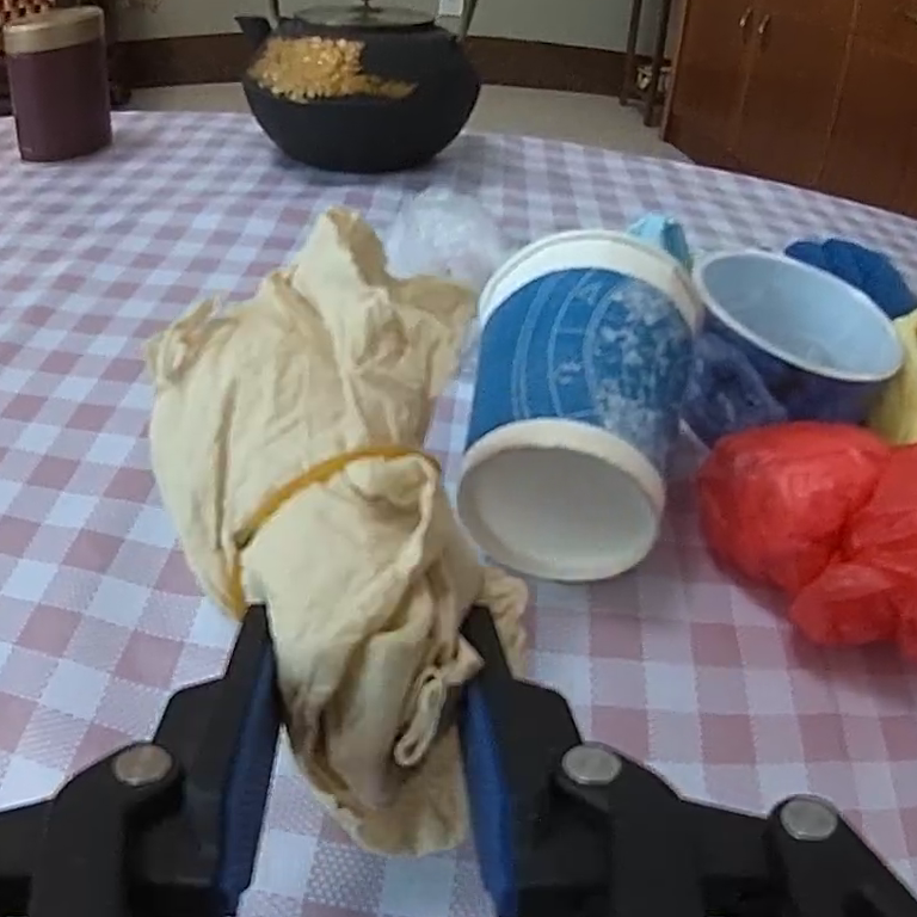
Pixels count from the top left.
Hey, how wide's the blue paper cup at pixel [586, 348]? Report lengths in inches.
2.1 in
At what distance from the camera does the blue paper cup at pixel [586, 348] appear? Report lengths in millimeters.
178 mm
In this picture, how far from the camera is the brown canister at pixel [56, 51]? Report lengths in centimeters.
40.2 cm
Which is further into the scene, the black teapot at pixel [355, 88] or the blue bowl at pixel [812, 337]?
the black teapot
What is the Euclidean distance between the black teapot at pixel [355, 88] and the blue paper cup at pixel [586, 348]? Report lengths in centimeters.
26.2 cm
